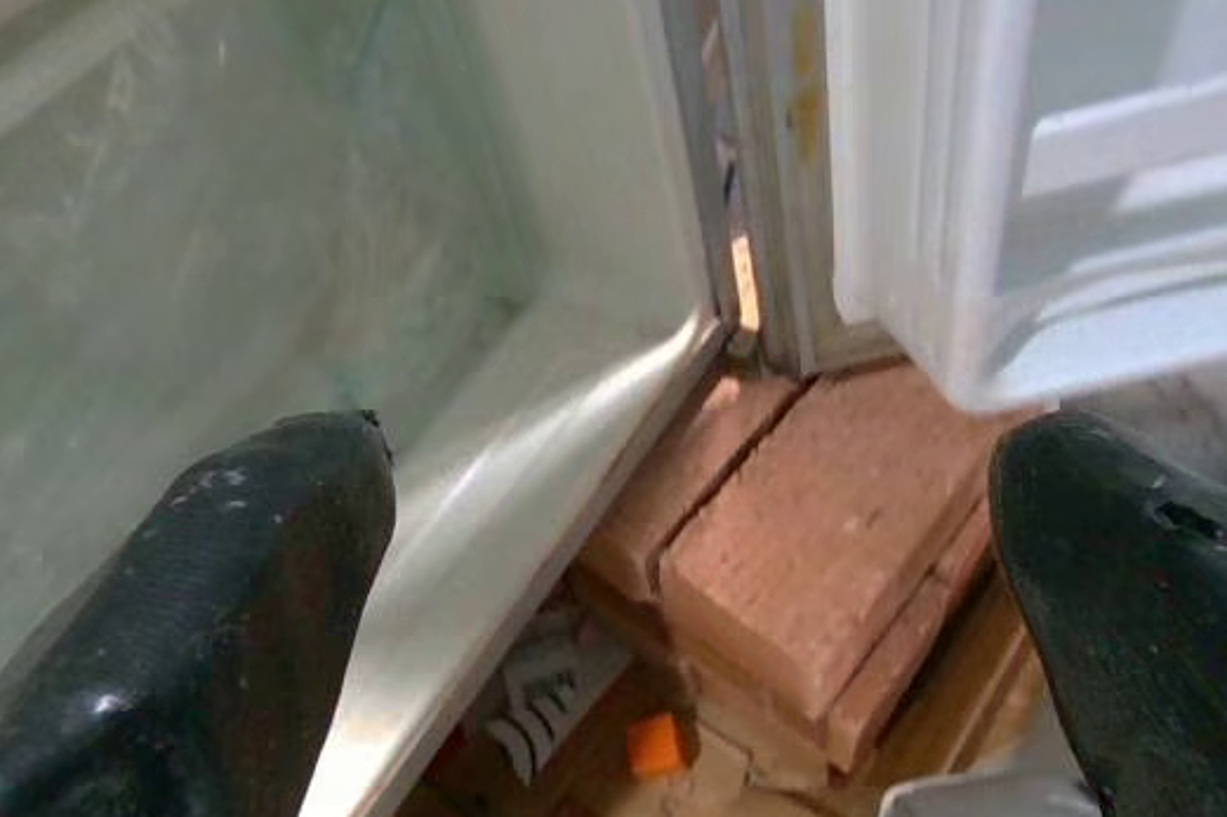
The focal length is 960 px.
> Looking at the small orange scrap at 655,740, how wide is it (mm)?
Around 37 millimeters
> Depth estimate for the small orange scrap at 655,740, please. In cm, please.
Around 58.5 centimeters
